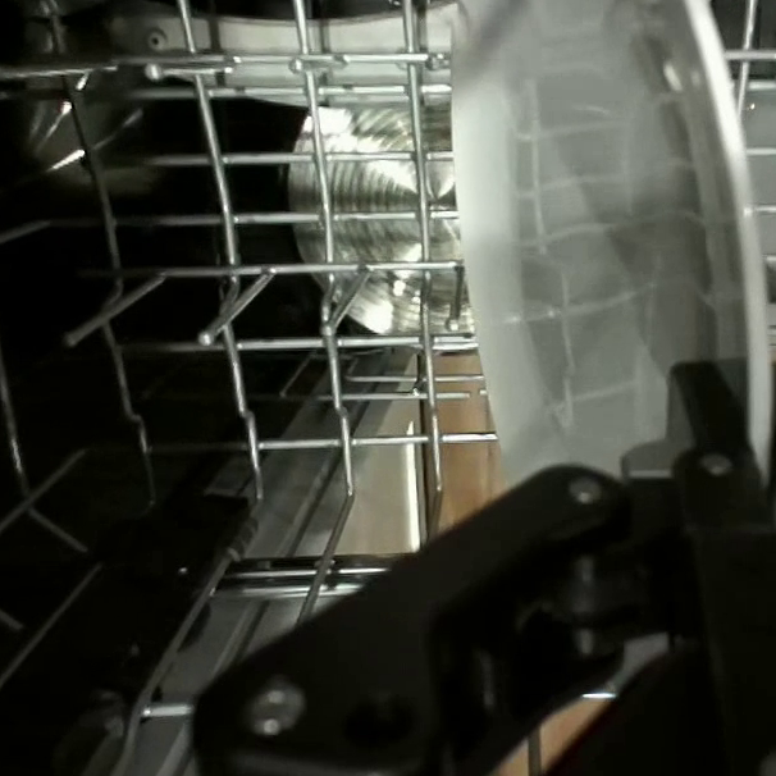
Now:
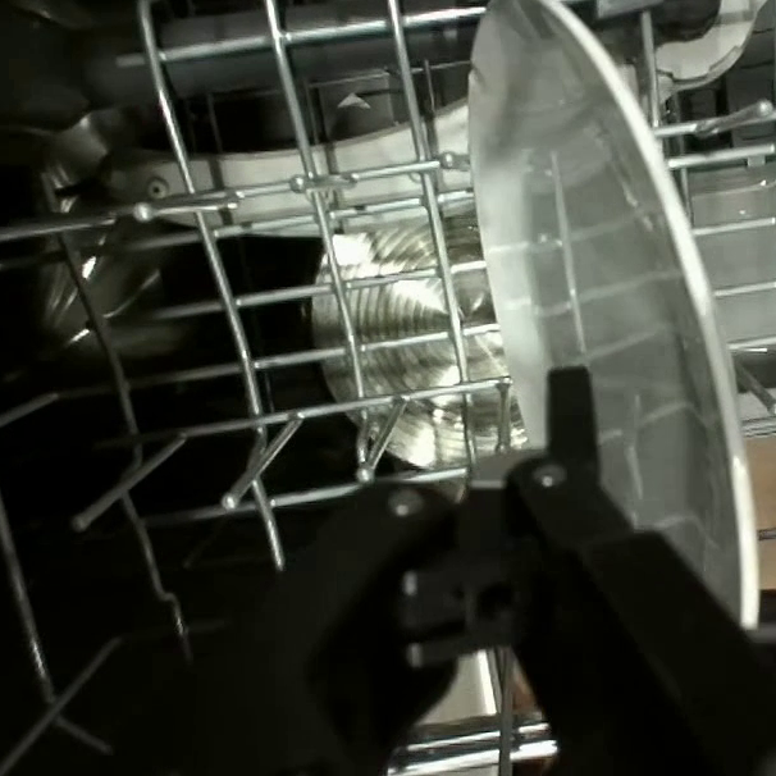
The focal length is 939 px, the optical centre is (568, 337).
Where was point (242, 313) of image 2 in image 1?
[227, 169]
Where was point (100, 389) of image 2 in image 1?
[86, 222]
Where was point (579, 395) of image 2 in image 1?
moved
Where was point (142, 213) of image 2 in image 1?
[153, 71]
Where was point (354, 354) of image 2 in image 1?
[327, 221]
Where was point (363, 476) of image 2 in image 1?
[326, 333]
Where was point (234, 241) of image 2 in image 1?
[224, 100]
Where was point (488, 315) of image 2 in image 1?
[452, 202]
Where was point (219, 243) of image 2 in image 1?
[211, 102]
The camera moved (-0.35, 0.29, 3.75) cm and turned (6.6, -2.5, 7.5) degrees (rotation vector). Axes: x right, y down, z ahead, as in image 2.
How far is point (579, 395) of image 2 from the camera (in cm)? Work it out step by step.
Same point in image 1: it moved, so can't triangulate
Estimated depth ≈ 15.5 cm
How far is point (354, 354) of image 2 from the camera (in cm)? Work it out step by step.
Same point in image 1: (327, 221)
Lens distortion: small
Without the rotation = (327, 221) rotated by (-6.6, 2.5, -7.5) degrees = (366, 359)
Disparity in x = 366 - 354 = 12 px
Pixels from centre = 366 - 568 = -202 px
Depth = (focal length * move right - pixels from centre * move ahead) / disparity = (939 * (-0.35) - (-202) * 3.75) / 12 = (-328.65 - (-757.5)) / 12 = 428.85 / 12 = 35.7 cm
